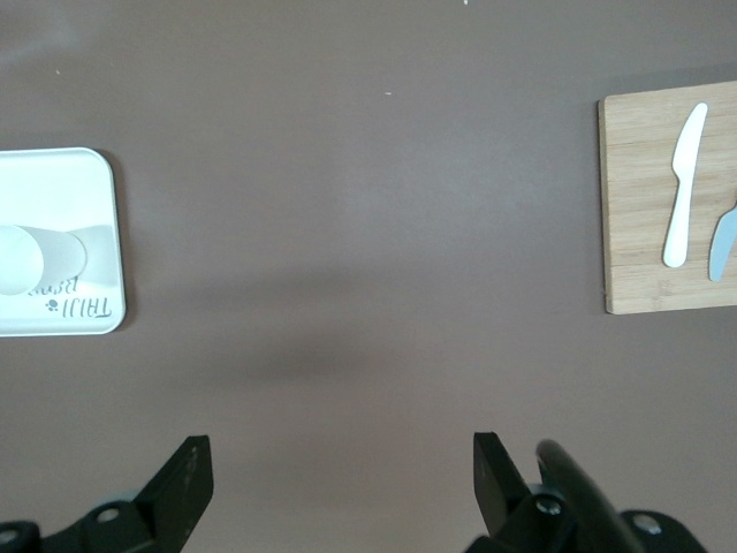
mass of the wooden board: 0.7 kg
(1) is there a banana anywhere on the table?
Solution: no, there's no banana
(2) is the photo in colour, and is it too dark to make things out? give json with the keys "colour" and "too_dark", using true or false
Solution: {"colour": true, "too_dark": false}
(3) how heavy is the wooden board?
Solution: the wooden board has a mass of 0.7 kg.
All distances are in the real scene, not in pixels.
(4) distance from the point at (451, 355) to the point at (603, 29)?
Solution: 39.6cm
(5) I want to know how far the cutting board at pixel (644, 230) is from the tray at pixel (82, 196).
Solution: 64.4cm
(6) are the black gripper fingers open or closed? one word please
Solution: open
